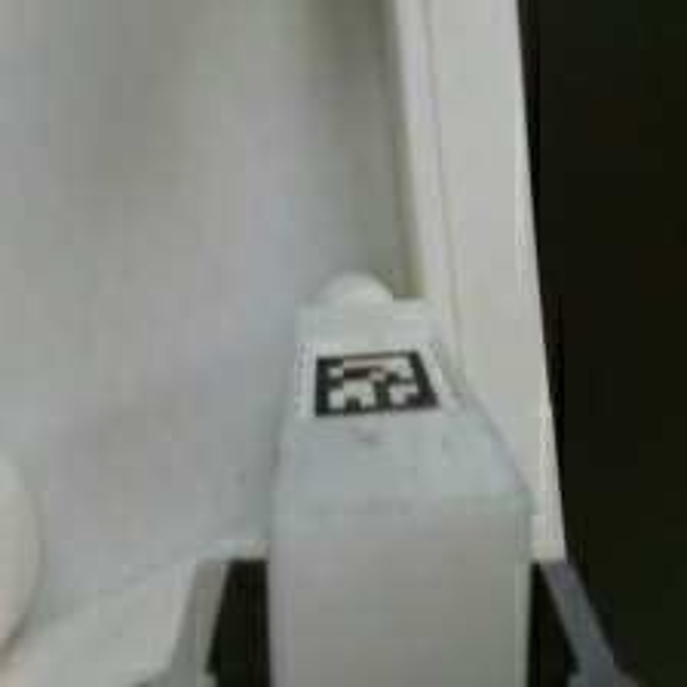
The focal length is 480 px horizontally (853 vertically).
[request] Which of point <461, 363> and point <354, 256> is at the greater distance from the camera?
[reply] point <354, 256>
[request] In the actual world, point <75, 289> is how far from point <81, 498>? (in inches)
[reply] about 1.4 inches
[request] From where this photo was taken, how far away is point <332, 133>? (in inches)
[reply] about 5.5 inches
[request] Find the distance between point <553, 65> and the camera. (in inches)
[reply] about 5.6 inches
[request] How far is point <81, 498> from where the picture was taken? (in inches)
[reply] about 5.9 inches
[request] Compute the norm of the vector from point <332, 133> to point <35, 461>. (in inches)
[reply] about 4.1 inches
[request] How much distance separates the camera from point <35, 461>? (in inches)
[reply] about 5.8 inches
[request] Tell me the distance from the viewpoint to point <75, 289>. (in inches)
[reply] about 5.6 inches
